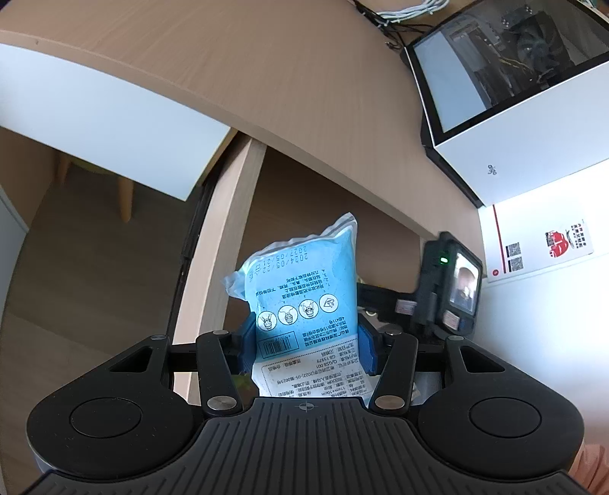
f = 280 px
<question>Estimate how far the surface at (199, 61) lies from the surface at (83, 207) in the physical scene. Use a full sentence.</question>
<answer>The 3D distance between the surface at (83, 207) and the surface at (199, 61) comes to 85.2 centimeters.</answer>
<question>I need the actual distance from the surface at (526, 240) to the surface at (346, 468), not the on-screen one. Use a full sentence.</question>
<answer>The 3D distance between the surface at (526, 240) and the surface at (346, 468) comes to 50.4 centimeters.</answer>
<question>Depth of the surface at (346, 468) from the viewer? Use a full sentence.</question>
<answer>The surface at (346, 468) is at a depth of 4.0 centimeters.</answer>
<question>Find the depth of the surface at (546, 254). Use a full sentence.</question>
<answer>From the look of it, the surface at (546, 254) is 34.5 centimeters from the camera.</answer>
<question>How far do you reckon the surface at (546, 254) is from the surface at (529, 322)? Use a full sentence.</question>
<answer>The distance of the surface at (546, 254) from the surface at (529, 322) is about 11.4 centimeters.</answer>
<question>Need to know the nearer one: the surface at (199, 61) or the surface at (529, 322). Use a full sentence.</question>
<answer>Checking the surface at (199, 61) against the surface at (529, 322), the one with less depth is the surface at (199, 61).</answer>
<question>Let me know the depth of the surface at (170, 447). Use a full sentence.</question>
<answer>From the lens, the surface at (170, 447) is about 4.2 centimeters away.</answer>
